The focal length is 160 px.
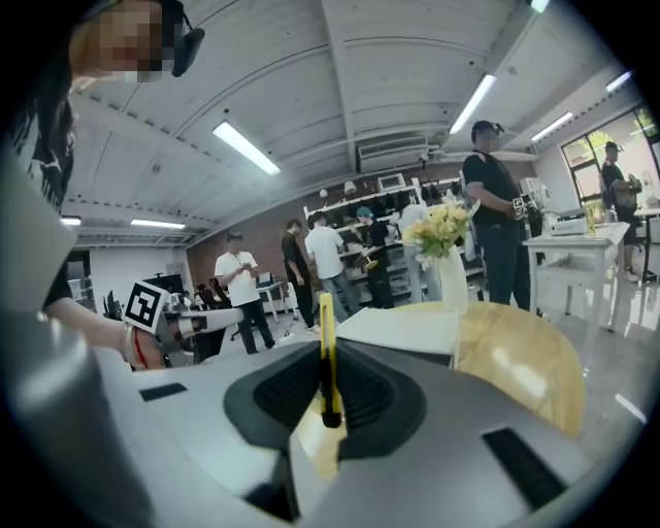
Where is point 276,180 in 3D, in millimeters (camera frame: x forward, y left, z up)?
(3136, 1236, 1875)

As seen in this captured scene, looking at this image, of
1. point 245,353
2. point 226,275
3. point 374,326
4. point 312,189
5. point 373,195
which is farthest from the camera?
point 312,189

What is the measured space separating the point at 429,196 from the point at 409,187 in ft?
1.316

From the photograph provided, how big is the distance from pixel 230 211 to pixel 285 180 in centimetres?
193.1

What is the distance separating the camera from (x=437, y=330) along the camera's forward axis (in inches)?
10.15

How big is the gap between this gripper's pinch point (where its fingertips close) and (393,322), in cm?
29.9

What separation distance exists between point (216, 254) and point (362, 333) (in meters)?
5.142

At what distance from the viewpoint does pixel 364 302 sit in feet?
9.272

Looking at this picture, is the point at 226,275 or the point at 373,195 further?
the point at 373,195

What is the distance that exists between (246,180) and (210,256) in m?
2.887

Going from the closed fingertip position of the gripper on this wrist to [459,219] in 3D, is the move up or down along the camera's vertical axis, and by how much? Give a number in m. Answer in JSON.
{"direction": "up", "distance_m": 0.170}

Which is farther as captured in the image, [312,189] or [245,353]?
[312,189]

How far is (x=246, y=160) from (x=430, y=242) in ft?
9.999

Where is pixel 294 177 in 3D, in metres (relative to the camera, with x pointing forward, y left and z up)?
(3.217, 0.853, 1.971)

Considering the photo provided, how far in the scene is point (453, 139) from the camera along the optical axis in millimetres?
2373

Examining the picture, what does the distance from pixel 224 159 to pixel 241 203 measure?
1754mm

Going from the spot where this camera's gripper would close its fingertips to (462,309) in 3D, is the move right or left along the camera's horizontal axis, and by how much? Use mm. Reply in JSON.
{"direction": "right", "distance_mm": 400}

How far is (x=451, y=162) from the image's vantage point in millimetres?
2776

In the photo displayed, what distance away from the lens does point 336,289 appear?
2301mm

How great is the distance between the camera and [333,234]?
7.035 feet

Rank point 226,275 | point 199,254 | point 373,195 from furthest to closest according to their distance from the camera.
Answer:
point 199,254
point 373,195
point 226,275

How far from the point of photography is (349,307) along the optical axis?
2.516 m

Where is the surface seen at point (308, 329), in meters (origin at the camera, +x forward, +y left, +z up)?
(2.410, 0.376, -1.068)

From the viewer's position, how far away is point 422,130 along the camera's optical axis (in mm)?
2165

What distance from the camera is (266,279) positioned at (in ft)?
10.979

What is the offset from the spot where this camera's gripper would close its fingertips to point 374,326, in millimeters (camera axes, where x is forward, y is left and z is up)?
(242, -110, -96)

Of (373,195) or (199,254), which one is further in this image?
(199,254)
